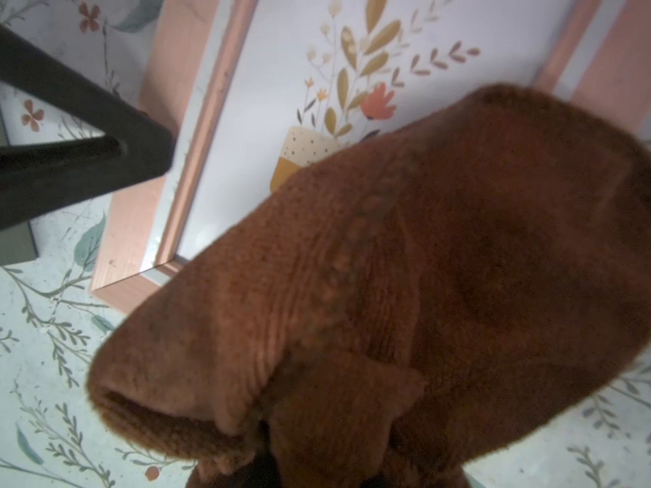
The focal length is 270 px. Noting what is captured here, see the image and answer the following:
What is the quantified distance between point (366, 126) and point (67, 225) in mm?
154

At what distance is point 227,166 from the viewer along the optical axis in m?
0.114

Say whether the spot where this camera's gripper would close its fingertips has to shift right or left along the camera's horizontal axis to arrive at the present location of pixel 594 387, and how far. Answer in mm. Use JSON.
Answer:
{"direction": "right", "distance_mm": 90}

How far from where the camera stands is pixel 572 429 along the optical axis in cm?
10.7

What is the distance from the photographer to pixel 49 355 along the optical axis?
14.9cm

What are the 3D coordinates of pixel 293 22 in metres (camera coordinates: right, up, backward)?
(-0.012, 0.078, -0.101)

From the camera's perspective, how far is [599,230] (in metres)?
0.090

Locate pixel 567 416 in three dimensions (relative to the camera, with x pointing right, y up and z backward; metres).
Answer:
(0.090, -0.060, -0.107)

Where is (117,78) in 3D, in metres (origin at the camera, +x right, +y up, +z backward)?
(-0.094, 0.069, -0.117)

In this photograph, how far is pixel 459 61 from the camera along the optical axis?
0.310ft

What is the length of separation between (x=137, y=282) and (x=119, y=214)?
0.030 meters

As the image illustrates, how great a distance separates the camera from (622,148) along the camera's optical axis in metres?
0.089

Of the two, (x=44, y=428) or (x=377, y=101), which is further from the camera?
(x=44, y=428)

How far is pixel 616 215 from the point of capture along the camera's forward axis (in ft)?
0.298

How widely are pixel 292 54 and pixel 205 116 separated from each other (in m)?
0.042

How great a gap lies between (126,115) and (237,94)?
0.044 meters

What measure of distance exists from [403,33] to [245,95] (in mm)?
62

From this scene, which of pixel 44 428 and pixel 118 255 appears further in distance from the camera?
pixel 44 428

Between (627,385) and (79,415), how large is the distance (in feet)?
0.838

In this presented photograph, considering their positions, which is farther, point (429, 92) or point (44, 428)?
point (44, 428)

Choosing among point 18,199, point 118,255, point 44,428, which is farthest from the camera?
point 44,428

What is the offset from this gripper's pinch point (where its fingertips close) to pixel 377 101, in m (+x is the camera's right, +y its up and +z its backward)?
(0.023, 0.098, -0.005)

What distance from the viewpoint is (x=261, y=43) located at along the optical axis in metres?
0.104

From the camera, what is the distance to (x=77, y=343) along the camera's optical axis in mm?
144

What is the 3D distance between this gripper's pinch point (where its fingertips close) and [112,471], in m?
0.150

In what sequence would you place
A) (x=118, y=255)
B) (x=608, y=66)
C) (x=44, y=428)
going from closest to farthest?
(x=608, y=66), (x=118, y=255), (x=44, y=428)

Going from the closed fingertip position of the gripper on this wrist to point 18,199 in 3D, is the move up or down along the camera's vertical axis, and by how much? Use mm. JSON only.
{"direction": "up", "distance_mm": 59}
